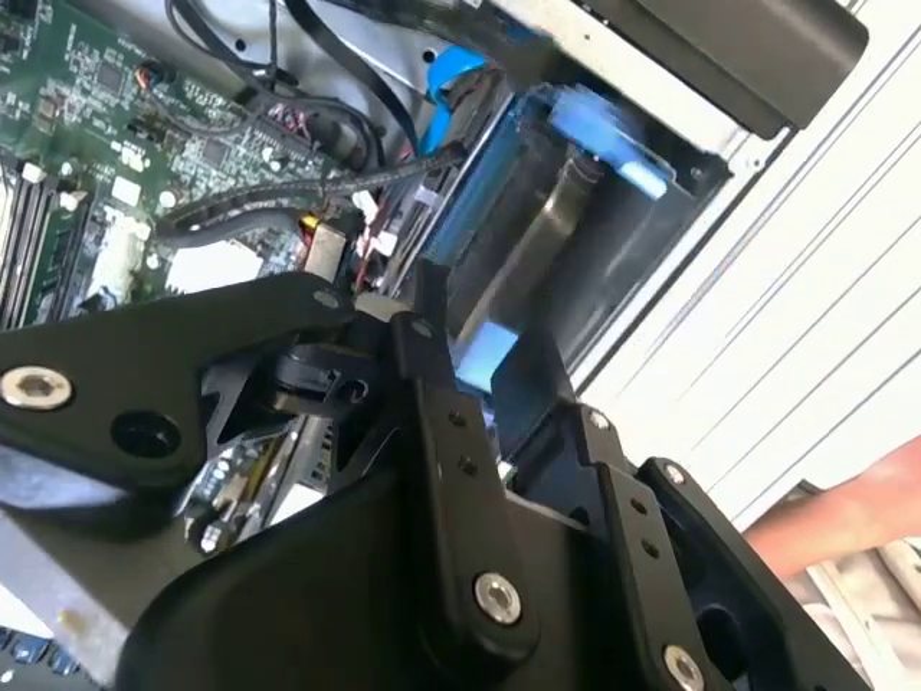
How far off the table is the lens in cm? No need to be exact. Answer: 33
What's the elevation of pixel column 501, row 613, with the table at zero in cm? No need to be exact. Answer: 29
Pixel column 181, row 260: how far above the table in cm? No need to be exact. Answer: 2
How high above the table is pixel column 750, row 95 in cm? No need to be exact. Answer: 16
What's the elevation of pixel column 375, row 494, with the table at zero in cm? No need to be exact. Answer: 27
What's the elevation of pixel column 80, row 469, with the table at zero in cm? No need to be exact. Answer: 28
